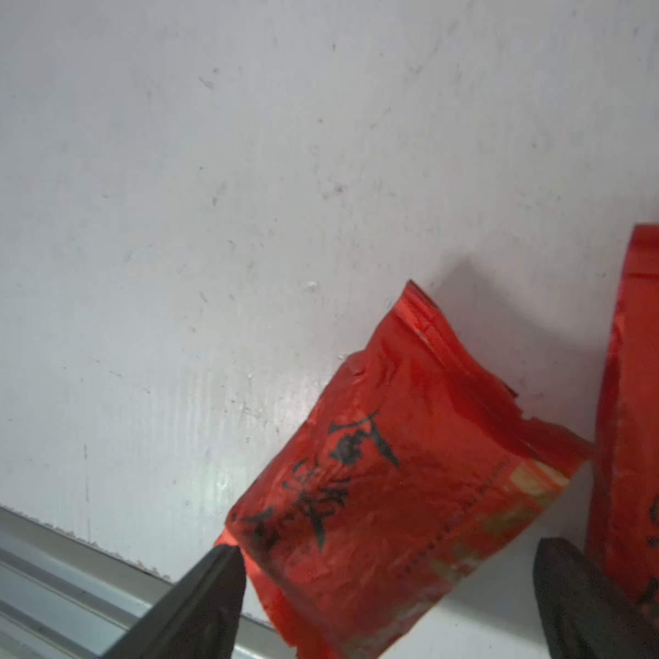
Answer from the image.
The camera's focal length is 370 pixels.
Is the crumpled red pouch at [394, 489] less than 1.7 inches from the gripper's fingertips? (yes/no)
yes
